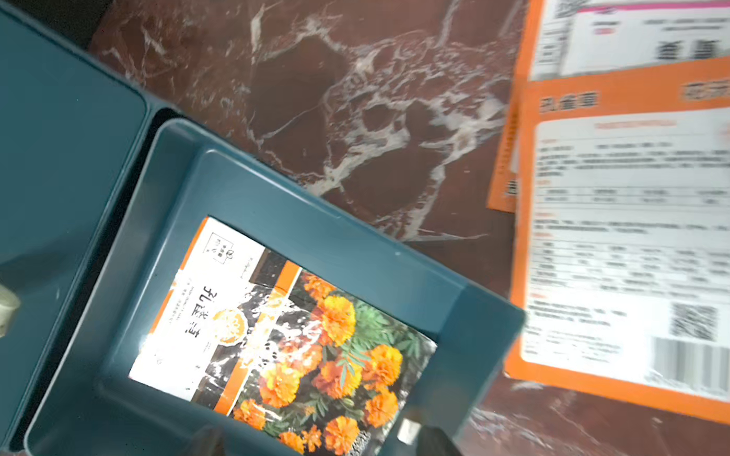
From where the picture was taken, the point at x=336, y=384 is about 0.24m away.
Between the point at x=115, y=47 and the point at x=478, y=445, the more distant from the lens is the point at x=115, y=47.
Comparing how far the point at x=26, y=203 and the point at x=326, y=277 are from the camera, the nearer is the point at x=26, y=203.
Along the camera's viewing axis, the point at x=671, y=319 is 0.22m out.
